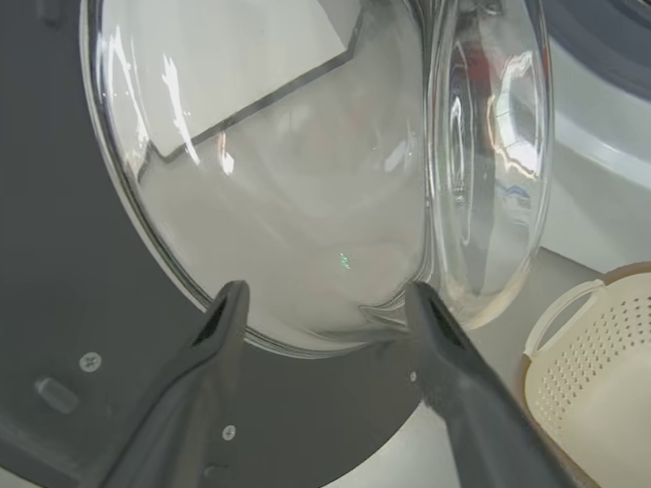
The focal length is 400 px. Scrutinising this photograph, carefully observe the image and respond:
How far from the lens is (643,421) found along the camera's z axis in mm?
451

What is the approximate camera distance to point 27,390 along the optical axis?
0.142m

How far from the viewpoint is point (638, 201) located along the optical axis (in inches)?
14.43

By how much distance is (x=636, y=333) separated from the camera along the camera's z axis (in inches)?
17.04

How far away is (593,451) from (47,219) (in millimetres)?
569

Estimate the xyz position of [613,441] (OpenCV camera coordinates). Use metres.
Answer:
(0.324, 0.223, 0.454)

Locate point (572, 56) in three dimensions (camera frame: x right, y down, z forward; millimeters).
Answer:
(214, -163, 337)

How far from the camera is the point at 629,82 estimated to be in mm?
332

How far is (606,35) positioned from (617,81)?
47 millimetres

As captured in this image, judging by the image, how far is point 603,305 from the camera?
426 millimetres

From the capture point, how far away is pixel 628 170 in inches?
14.08

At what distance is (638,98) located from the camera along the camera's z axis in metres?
0.322

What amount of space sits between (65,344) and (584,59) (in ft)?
1.393

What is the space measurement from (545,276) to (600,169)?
0.233 m

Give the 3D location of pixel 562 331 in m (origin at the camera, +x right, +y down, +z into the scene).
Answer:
(0.252, 0.094, 0.431)

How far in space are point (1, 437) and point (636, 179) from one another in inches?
18.59

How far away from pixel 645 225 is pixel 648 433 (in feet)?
0.801

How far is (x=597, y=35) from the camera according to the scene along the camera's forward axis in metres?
0.343
